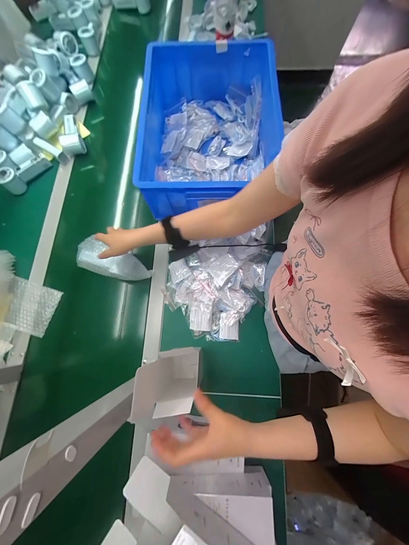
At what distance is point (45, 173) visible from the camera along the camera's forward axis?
67.8 centimetres

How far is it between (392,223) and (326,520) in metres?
1.344

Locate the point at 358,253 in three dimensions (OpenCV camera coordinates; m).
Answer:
(0.132, -0.017, 0.177)

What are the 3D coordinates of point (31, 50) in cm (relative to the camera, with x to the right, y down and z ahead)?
(-51.3, -66.0, 61.3)

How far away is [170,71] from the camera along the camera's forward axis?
2.023 feet

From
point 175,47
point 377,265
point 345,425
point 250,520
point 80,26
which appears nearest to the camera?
point 377,265

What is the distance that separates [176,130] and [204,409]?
720 millimetres

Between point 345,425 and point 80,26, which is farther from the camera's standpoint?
point 80,26

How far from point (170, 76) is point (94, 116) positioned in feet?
1.122

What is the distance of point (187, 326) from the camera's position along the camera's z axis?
1.757ft

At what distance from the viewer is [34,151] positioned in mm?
662

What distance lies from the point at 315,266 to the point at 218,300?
1.000 feet

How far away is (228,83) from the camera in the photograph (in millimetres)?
656

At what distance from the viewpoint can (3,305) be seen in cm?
53.9

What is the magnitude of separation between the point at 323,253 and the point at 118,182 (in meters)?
1.143

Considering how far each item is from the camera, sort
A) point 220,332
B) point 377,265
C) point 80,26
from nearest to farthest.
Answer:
1. point 377,265
2. point 220,332
3. point 80,26

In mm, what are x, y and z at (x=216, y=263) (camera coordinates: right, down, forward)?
(30, -21, 509)

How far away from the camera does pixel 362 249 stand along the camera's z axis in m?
0.173

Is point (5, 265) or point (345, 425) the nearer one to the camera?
point (345, 425)

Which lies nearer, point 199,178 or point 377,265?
point 377,265

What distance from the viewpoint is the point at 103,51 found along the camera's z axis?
93.0 cm

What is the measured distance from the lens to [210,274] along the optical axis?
0.512 meters

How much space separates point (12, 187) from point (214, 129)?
64.4cm
